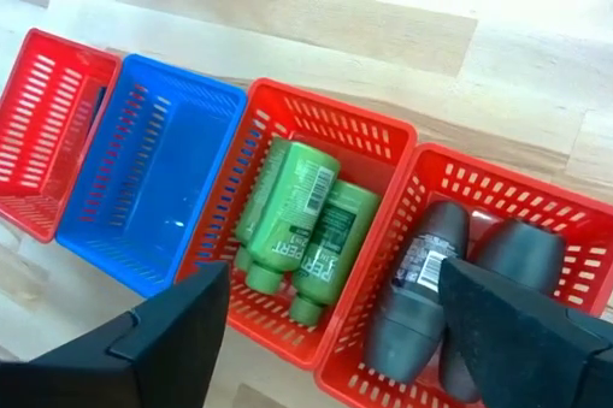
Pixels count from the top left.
I'm trying to aim at the end red basket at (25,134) — tell me the sideways and up/down shift.
A) 26.4 centimetres to the right, 0.2 centimetres up
B) 26.4 centimetres to the left, 0.2 centimetres up
Answer: B)
Give the along-axis distance from the fingertip plane to the end red basket.
A) 25.8 centimetres
B) 12.3 centimetres
Answer: A)
